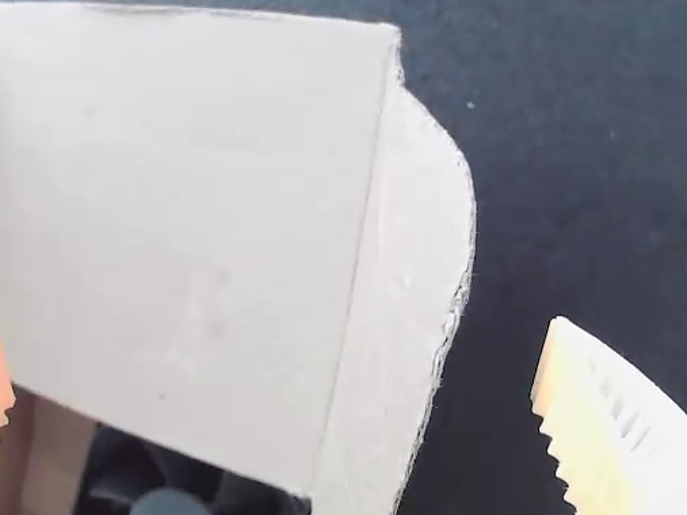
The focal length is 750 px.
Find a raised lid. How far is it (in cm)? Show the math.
Location: (157, 224)
Opposite edges: (132, 433), (154, 7)
Size in pixels = √((154 - 132)² + (433 - 7)²) = 427 px
True size ≈ 12.3 cm
Distance from the camera = focal length · true size / size in pixels = 750 · 12.3 / 427 = 21.6 cm
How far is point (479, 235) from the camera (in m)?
0.279
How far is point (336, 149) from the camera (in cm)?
18.1
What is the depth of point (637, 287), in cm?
25.2
